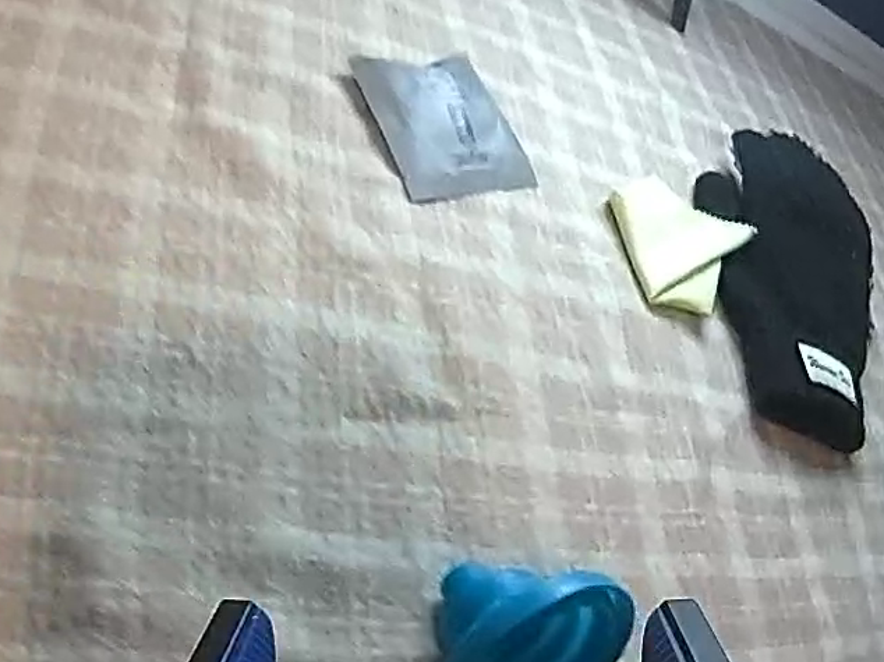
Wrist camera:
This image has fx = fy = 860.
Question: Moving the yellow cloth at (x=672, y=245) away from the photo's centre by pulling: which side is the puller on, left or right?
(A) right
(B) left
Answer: A

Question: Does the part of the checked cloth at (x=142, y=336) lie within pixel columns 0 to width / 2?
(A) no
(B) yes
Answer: B

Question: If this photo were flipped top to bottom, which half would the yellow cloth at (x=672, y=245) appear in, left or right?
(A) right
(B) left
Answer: A

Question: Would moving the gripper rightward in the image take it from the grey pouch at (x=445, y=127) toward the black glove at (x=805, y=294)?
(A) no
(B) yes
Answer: B

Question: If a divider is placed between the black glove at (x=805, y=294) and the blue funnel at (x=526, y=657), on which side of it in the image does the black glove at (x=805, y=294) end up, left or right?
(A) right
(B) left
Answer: A

